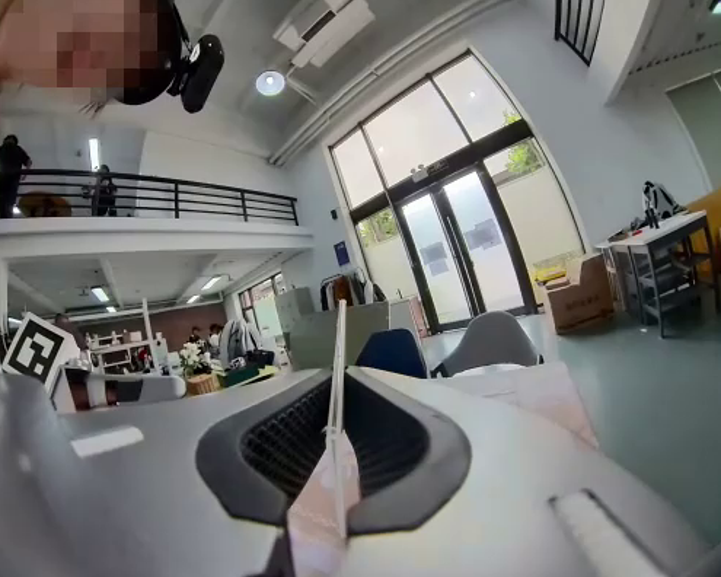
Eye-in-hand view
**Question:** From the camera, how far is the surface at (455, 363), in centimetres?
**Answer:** 109.9 cm

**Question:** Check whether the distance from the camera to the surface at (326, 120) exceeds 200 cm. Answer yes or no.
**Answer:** yes

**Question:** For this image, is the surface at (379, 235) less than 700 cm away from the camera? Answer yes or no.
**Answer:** yes

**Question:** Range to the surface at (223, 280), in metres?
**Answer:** 5.065 m

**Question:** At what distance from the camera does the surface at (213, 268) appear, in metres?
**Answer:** 4.675 m

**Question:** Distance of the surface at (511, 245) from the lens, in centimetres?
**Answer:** 295.1 cm

